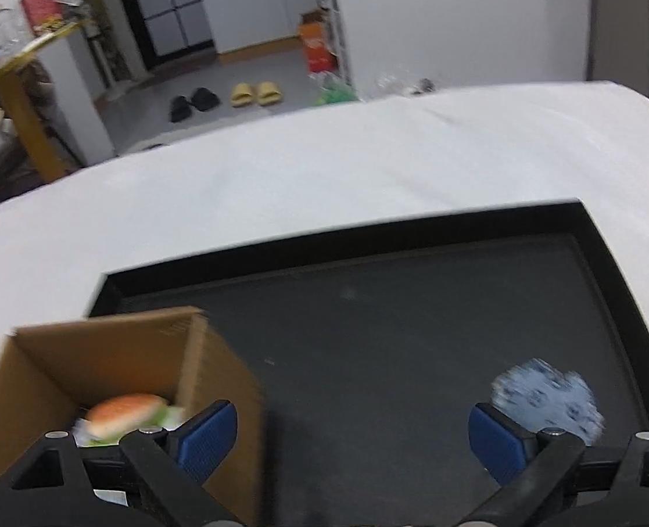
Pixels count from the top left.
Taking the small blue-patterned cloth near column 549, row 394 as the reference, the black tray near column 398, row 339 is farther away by 70 millimetres.
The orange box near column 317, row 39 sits 1830 millimetres from the camera.
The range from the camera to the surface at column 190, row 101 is 1929 millimetres.
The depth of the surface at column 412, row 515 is 193 millimetres.
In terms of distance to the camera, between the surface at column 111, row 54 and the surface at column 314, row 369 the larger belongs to the surface at column 111, row 54.
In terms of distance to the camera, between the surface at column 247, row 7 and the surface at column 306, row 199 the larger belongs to the surface at column 247, row 7.
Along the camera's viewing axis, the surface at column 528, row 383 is 212 millimetres out.
